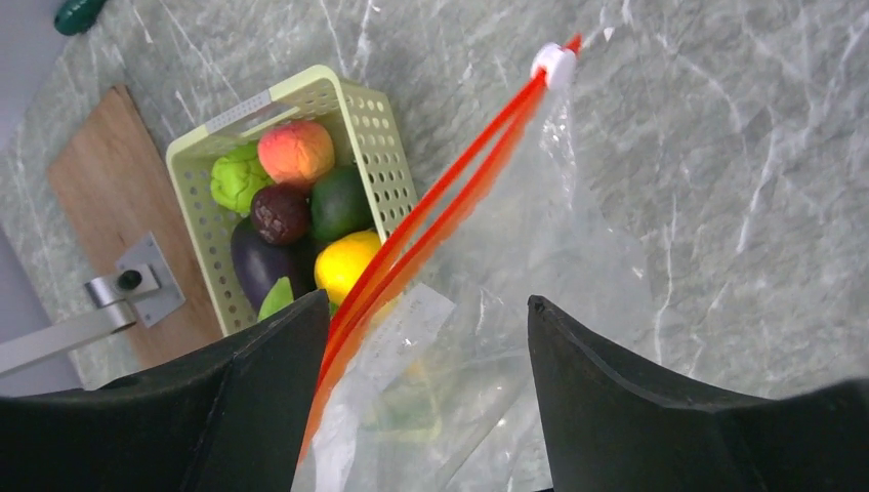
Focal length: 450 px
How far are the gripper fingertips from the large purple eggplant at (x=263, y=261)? about 29.4 centimeters
